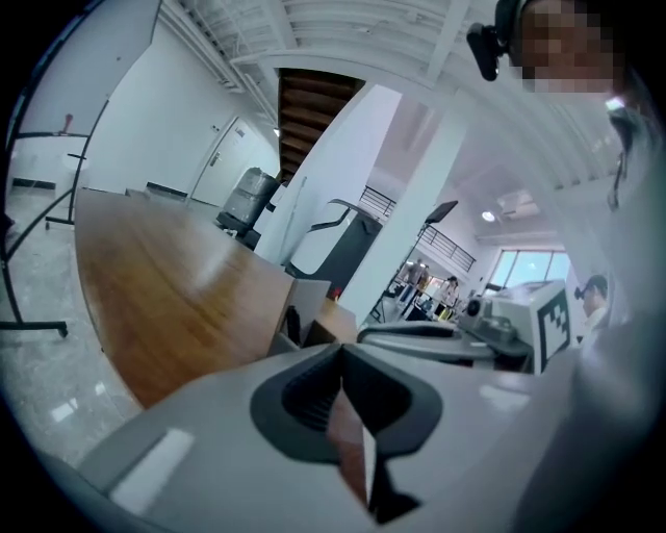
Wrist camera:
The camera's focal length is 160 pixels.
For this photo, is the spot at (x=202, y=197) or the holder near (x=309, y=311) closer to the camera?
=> Should be the holder near (x=309, y=311).
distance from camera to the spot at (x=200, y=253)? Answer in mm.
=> The depth is 373 millimeters.
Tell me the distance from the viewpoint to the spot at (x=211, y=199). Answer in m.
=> Approximately 2.883 meters.
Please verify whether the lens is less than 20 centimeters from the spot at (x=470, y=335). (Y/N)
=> Y
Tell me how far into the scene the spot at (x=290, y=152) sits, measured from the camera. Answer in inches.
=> It's about 98.2 inches away.
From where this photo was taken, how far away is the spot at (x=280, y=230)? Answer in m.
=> Roughly 1.286 meters.
